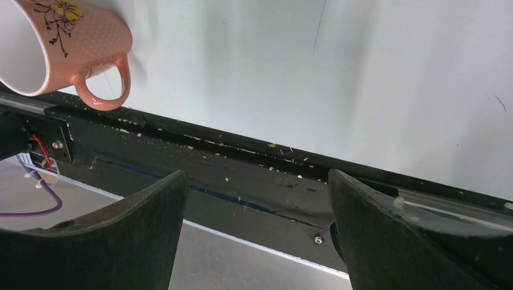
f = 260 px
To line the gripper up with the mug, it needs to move 15.3 cm left.
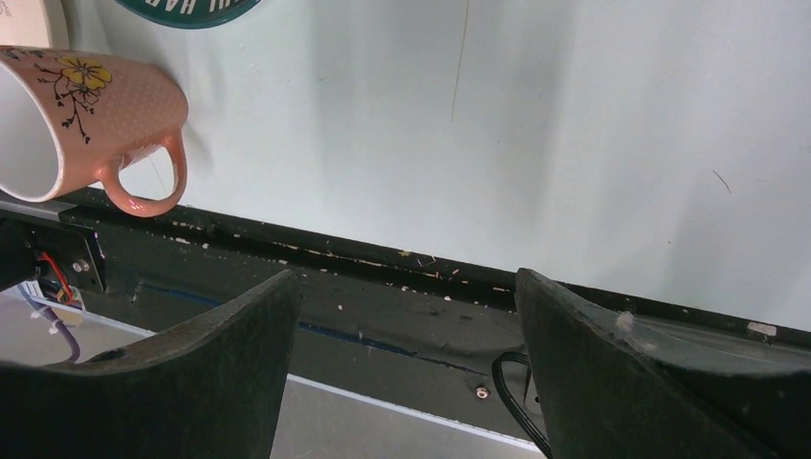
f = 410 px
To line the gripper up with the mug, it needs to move 17.4 cm left.
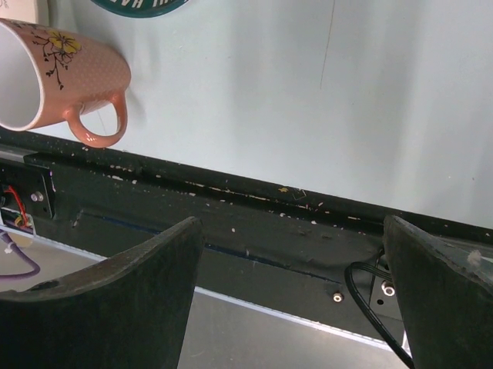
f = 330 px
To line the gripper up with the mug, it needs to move 18.2 cm left.
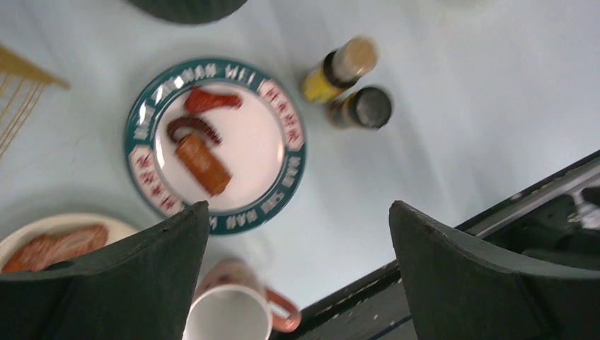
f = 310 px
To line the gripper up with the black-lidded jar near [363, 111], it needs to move 5.9 cm right.
